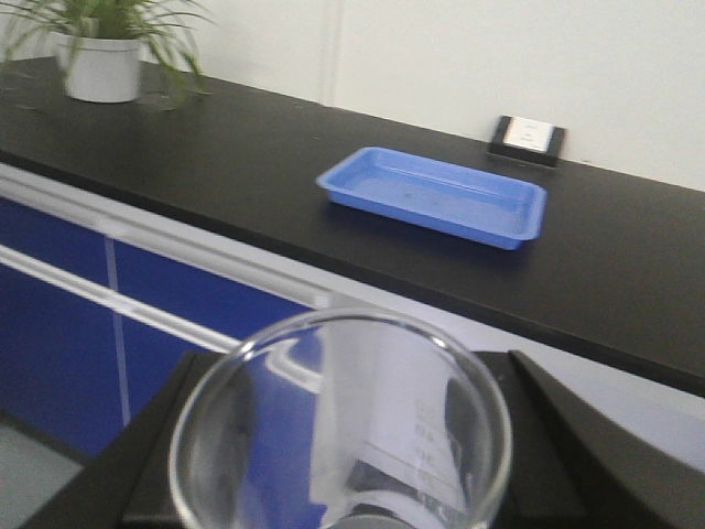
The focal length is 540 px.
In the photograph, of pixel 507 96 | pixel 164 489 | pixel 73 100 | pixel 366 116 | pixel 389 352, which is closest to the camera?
pixel 164 489

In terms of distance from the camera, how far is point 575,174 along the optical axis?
113.3cm

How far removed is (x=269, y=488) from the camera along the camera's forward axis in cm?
10.8

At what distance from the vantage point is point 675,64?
3.569 ft

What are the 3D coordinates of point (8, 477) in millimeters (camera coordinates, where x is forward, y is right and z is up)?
(1130, -709, -477)

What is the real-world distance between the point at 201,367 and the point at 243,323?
72.4cm

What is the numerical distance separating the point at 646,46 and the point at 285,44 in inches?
32.52

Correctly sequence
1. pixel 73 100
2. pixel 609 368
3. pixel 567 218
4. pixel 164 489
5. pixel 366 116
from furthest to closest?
pixel 366 116 → pixel 73 100 → pixel 567 218 → pixel 609 368 → pixel 164 489

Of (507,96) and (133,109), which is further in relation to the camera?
(507,96)

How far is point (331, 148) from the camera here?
108.3 cm

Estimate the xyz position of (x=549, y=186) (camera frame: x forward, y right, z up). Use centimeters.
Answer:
(103.9, 37.6, 11.5)

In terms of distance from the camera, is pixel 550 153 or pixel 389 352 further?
pixel 550 153

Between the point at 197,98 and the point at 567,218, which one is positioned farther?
the point at 197,98

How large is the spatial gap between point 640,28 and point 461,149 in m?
0.41

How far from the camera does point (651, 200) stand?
3.402 feet

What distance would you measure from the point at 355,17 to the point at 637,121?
67.5 cm

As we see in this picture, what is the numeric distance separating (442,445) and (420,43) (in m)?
1.28

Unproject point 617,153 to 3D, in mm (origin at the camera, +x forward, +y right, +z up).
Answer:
(1191, 578, 204)

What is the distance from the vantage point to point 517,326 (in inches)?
23.98

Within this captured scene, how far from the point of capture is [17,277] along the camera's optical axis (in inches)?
38.50

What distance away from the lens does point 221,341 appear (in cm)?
84.2

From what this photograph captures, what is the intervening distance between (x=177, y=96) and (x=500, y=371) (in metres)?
1.30

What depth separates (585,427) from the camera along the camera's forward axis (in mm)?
86
